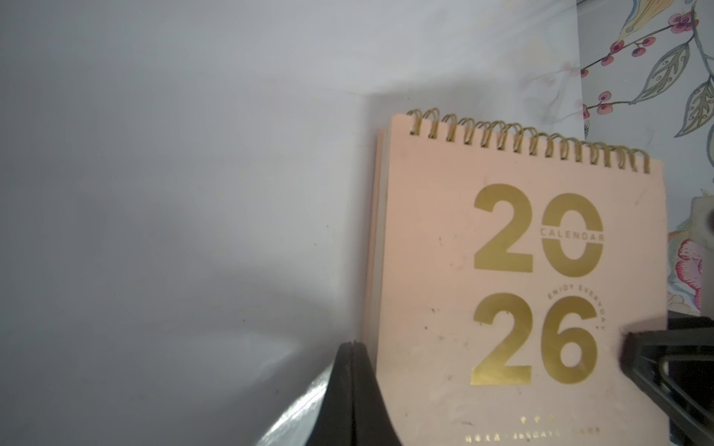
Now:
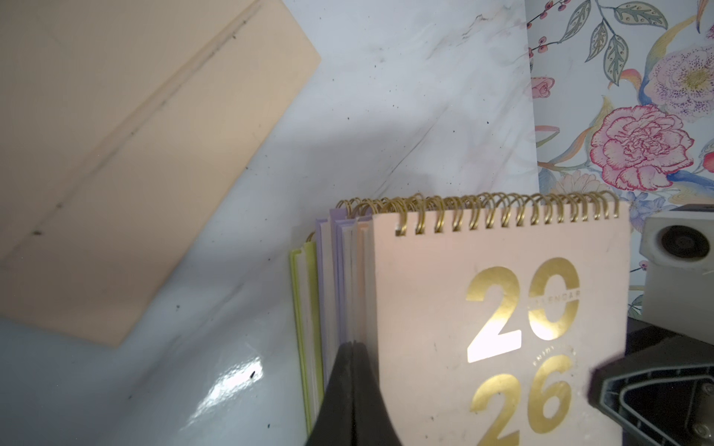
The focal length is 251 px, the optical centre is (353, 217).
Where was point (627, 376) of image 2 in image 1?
moved
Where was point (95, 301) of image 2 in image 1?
out of view
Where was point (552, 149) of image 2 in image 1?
hidden
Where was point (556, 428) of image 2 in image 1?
moved
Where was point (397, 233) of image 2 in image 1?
moved
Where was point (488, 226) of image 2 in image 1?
moved
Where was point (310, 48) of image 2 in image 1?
out of view
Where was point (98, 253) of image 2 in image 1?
out of view
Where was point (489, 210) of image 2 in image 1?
moved
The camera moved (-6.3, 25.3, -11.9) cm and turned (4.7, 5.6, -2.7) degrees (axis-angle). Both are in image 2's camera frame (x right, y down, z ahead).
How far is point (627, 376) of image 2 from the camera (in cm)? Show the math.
Same point in image 1: it moved, so can't triangulate
Depth: about 12.0 cm
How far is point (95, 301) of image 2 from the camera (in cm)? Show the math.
Same point in image 1: out of view, so can't triangulate
Depth: about 7.8 cm
